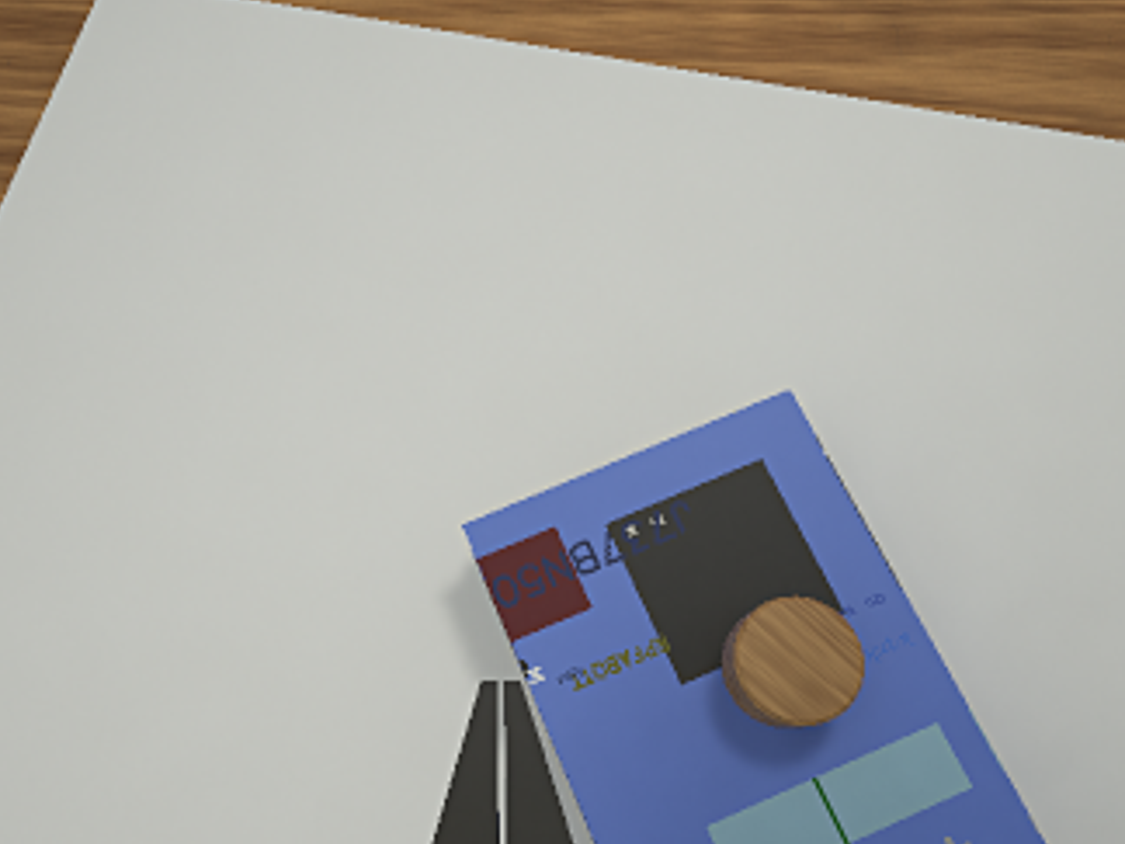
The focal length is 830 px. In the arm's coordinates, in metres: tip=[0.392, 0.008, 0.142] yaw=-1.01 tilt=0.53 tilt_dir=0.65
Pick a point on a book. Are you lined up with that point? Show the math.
Book: at (730, 804)
Where the gripper would land: (527, 743)
Error right in the image: about 0.061 m
Error up in the image: about -0.019 m
Image right, in the arm's axes = (cos(yaw), sin(yaw)) = (cos(-1.01), sin(-1.01)) = (0.532, -0.847)
Image up, in the arm's axes = (-sin(yaw), cos(yaw)) = (0.847, 0.532)
Move = error right * image right + error up * image up = 0.061 * (0.532, -0.847) + (-0.019) * (0.847, 0.532) = (0.016, -0.062) m
New position = tip + move = (0.392, 0.008) + (0.016, -0.062) = (0.408, -0.054) m
Length of the move = sqrt(0.016^2 + (-0.062)^2) = 0.064 m
Lined up (within 0.02 m)? 0.064 >= 0.02, so no
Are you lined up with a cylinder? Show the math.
Cylinder: at (793, 665)
Where the gripper would land: (527, 743)
Error right in the image: about 0.078 m
Error up in the image: about 0.018 m
Image right, in the arm's axes = (cos(yaw), sin(yaw)) = (cos(-1.01), sin(-1.01)) = (0.532, -0.847)
Image up, in the arm's axes = (-sin(yaw), cos(yaw)) = (0.847, 0.532)
Move = error right * image right + error up * image up = 0.078 * (0.532, -0.847) + 0.018 * (0.847, 0.532) = (0.057, -0.056) m
New position = tip + move = (0.392, 0.008) + (0.057, -0.056) = (0.449, -0.048) m
Length of the move = sqrt(0.057^2 + (-0.056)^2) = 0.080 m
Lined up (within 0.02 m)? 0.080 >= 0.02, so no
